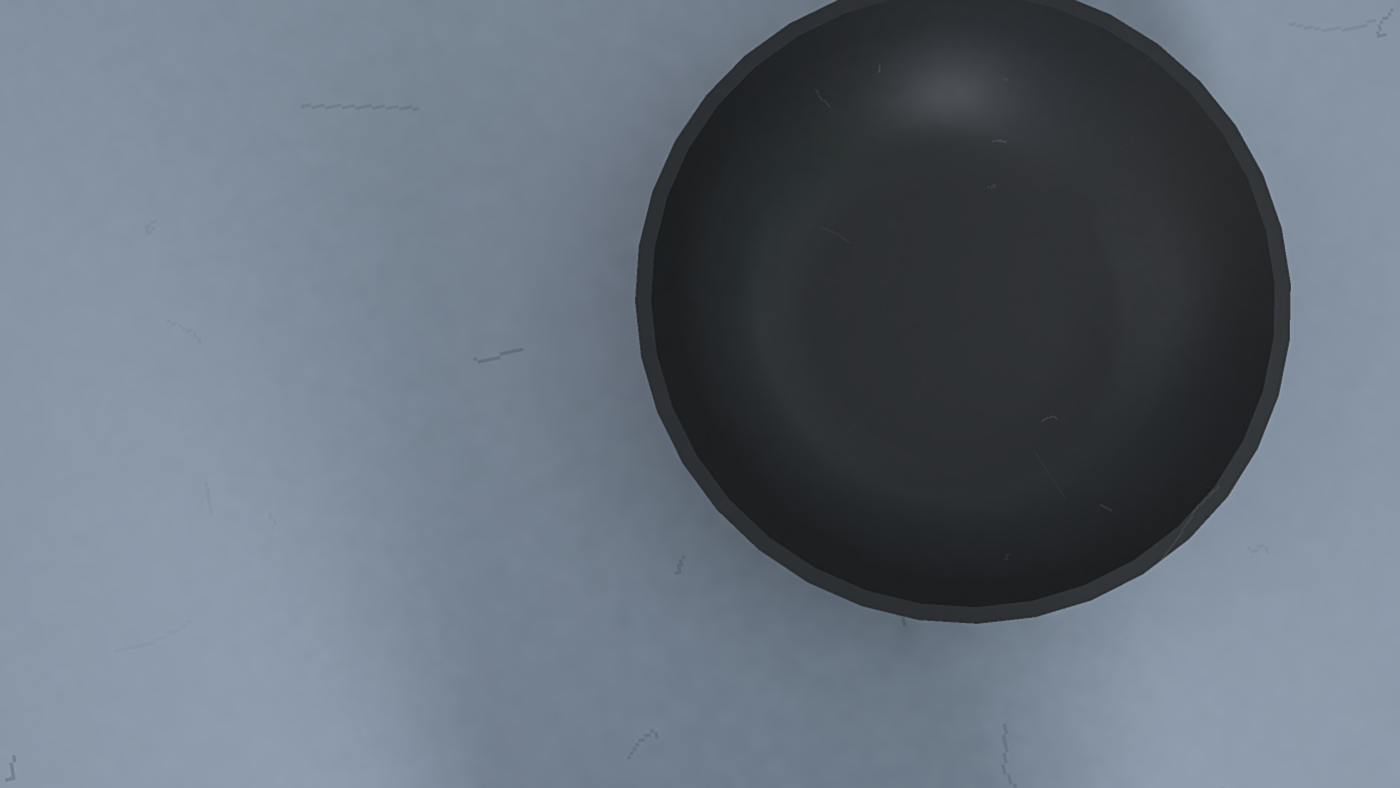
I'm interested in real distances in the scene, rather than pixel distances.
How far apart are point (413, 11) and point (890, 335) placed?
122 mm

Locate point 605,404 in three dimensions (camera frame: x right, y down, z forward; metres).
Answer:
(-0.019, 0.002, 0.282)

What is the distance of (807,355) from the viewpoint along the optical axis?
27.9cm

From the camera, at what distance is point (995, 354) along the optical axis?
0.28 metres

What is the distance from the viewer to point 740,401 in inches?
10.64

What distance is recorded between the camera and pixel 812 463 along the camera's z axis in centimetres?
27.2

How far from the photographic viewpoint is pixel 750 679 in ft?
0.91

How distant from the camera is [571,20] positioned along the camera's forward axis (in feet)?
0.95

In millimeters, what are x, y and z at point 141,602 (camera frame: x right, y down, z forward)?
(-114, 42, 279)

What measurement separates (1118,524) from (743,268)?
0.09 metres

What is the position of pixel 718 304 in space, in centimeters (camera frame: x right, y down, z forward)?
(0.4, -1.8, 27.2)

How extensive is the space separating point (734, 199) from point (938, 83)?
0.05 m

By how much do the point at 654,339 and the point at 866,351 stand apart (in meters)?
0.05

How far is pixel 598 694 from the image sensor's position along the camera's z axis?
276 mm

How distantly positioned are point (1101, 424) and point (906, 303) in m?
0.05

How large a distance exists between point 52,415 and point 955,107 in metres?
0.20

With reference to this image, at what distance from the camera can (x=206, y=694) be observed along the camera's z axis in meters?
0.28

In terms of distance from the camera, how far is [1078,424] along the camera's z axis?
27.5 centimetres
